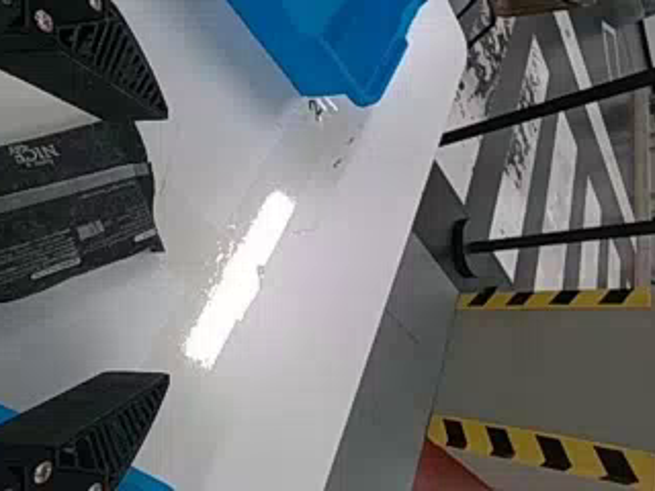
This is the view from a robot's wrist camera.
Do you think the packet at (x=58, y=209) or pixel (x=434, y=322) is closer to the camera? The packet at (x=58, y=209)
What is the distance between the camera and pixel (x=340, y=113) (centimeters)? Approximately 46.2cm
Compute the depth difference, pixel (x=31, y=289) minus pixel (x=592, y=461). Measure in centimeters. Approximately -123.2cm
